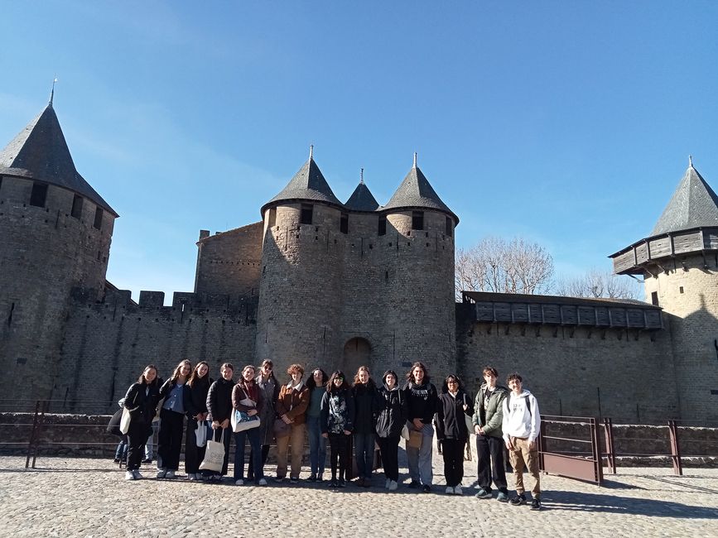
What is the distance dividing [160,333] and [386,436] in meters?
14.8

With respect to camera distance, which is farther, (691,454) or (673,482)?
(691,454)

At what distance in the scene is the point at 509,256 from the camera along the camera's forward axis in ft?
105

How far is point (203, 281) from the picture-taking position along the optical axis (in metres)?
22.4

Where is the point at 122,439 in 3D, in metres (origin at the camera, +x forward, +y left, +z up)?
(8.41, 3.96, -2.86)

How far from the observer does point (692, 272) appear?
830 inches

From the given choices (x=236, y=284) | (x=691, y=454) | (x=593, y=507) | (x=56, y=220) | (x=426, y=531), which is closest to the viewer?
(x=426, y=531)

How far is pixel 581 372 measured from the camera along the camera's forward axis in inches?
824

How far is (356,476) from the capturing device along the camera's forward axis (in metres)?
7.47

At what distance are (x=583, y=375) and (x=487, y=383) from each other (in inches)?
643

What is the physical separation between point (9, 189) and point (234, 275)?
29.1 ft

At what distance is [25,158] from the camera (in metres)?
18.7

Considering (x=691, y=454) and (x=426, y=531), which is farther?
(x=691, y=454)

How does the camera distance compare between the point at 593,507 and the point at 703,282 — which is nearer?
the point at 593,507

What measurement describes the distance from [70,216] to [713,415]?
84.5ft

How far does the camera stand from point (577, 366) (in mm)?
20984

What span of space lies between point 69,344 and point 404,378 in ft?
40.7

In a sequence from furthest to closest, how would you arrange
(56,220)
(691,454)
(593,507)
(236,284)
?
(236,284), (56,220), (691,454), (593,507)

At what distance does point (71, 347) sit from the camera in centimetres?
1859

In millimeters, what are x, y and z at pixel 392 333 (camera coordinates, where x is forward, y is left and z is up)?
(18219, -1200, -2356)

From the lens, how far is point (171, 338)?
19.3m

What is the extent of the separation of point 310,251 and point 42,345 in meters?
9.91

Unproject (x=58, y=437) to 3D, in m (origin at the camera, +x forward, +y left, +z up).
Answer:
(9.25, 5.53, -3.10)
